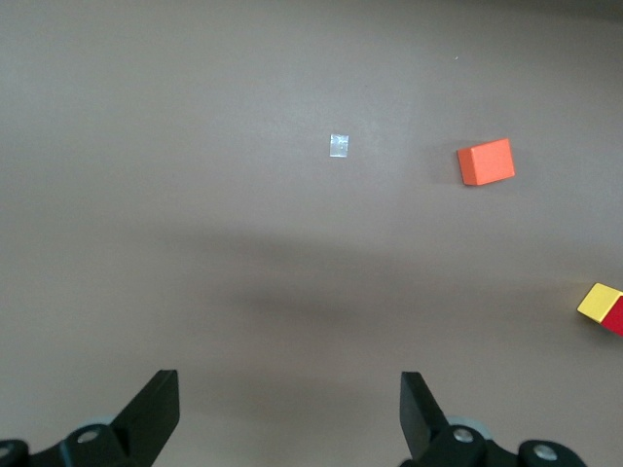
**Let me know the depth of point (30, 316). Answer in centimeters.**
56.3

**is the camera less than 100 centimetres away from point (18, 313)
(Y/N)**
Y

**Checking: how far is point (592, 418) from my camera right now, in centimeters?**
58.3

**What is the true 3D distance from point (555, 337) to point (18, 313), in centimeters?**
80.7

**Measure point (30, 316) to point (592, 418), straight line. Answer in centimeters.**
87.6

